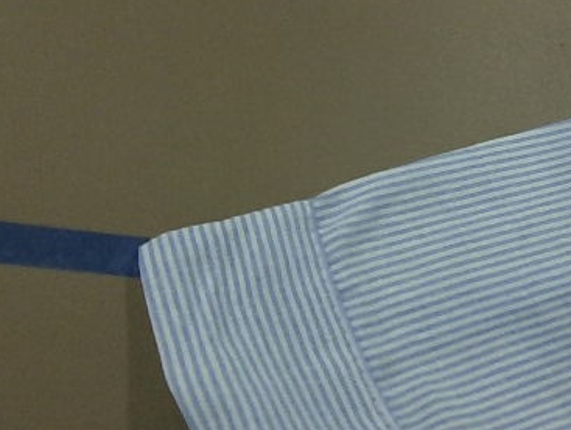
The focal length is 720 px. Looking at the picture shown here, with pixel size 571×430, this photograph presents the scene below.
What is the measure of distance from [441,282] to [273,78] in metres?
0.070

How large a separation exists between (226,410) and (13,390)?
1.81 inches

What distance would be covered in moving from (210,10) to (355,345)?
9.9 cm

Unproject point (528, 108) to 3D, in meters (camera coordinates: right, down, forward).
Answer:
(0.071, -0.031, 0.205)

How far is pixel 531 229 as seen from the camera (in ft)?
0.626

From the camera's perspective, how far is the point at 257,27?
0.200 m

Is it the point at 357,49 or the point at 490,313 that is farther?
the point at 357,49

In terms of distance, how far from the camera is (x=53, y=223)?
17.6cm

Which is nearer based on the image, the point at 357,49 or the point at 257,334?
the point at 257,334

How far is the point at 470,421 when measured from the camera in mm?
170

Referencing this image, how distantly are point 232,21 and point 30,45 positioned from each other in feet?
0.172

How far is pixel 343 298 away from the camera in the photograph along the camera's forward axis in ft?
0.576

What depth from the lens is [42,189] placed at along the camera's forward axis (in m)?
0.178

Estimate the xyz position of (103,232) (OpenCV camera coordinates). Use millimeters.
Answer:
(-43, 4, 177)

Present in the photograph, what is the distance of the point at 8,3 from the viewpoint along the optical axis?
0.629ft

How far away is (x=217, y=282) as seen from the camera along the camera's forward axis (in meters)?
0.173

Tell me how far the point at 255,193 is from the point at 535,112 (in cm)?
8.6

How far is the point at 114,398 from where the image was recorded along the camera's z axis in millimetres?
165

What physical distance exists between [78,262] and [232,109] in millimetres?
54

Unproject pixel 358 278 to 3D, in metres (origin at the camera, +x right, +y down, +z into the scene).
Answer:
(0.018, 0.015, 0.178)

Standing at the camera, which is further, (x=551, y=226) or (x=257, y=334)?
(x=551, y=226)
